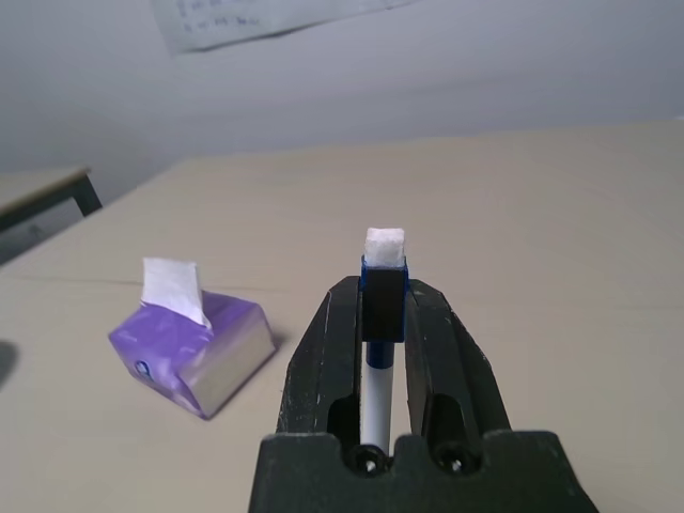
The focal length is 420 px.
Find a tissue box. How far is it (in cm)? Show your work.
Pixel: (196, 363)
Edge pixels: (150, 386), (234, 298)
Apparent span = √((234 - 150)² + (386 - 298)²) = 122 px
Physical span ≈ 10.9 cm
Distance = focal length × physical span / apparent span = 420 × 10.9 / 122 = 37.5 cm
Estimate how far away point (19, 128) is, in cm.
198.0
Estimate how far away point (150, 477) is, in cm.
32.5
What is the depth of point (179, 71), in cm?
156.8
